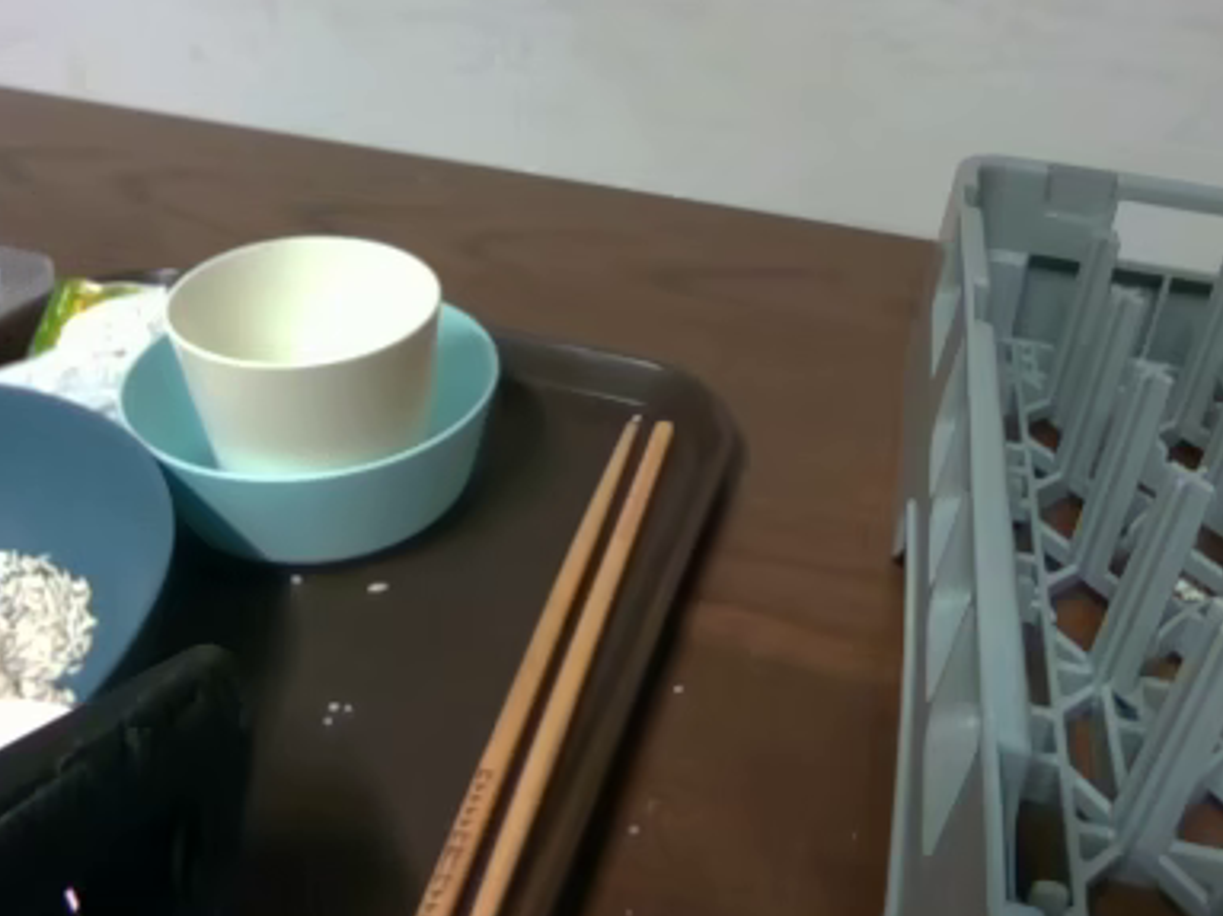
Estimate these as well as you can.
Looking at the gripper camera image, is the white cup narrower than 50 mm?
Answer: no
vertically in the picture, does the light-blue bowl at (308, 518) go down or up to reach the white cup?
Answer: up
Moving the black tray at (407, 649) toward the white cup: up or down, as seen in the picture?
Answer: up
